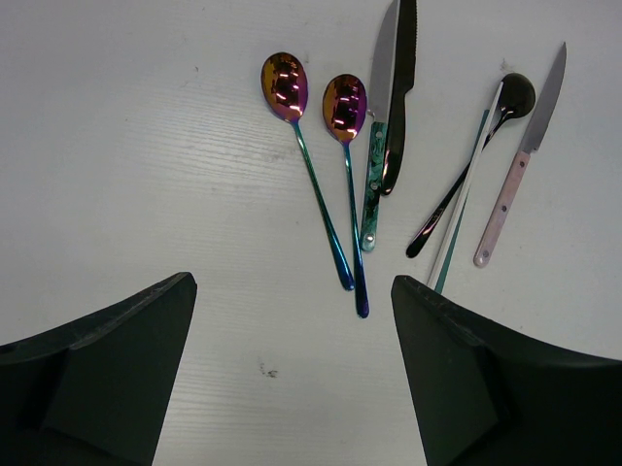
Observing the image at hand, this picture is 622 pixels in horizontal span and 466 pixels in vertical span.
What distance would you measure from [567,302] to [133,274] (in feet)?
1.281

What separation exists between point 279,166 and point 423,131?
0.135 metres

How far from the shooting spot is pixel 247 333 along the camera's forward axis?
12.52 inches

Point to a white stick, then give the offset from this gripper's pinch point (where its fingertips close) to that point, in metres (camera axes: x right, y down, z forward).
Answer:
(464, 195), offset (0.146, -0.056, 0.189)

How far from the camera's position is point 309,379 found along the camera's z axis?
0.323 m

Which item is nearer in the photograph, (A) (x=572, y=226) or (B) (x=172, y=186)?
(B) (x=172, y=186)

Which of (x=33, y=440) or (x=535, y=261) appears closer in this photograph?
(x=33, y=440)

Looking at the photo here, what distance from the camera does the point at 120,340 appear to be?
0.303ft

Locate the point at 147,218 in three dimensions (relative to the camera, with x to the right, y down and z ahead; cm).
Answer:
(-13.2, -1.7, 31.2)

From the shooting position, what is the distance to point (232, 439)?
1.028ft

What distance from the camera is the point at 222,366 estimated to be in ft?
1.032

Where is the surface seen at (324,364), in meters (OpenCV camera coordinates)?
(0.014, 0.107, 0.325)

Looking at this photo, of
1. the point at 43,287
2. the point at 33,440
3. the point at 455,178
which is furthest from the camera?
the point at 455,178

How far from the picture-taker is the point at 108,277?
1.006 feet

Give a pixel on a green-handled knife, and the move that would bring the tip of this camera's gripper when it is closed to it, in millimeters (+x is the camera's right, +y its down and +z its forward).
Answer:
(374, 183), offset (64, -65, 182)

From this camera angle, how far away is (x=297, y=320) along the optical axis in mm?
323

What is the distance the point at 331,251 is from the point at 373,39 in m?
0.196

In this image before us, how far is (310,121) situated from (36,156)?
0.226 m

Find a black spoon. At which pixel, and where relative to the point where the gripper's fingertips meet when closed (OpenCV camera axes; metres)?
(515, 92), offset (0.197, -0.152, 0.196)

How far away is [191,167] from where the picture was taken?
318 mm

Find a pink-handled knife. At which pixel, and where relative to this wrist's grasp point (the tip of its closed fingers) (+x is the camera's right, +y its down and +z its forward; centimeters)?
(526, 154), offset (21.0, -9.6, 20.2)

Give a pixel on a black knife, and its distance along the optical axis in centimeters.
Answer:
(404, 88), 34.0 centimeters
